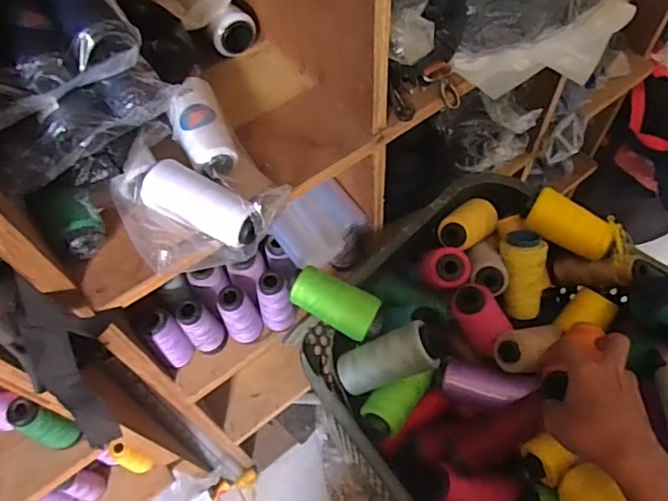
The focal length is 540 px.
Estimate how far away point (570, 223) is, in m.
0.62
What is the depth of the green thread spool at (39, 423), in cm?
63.2
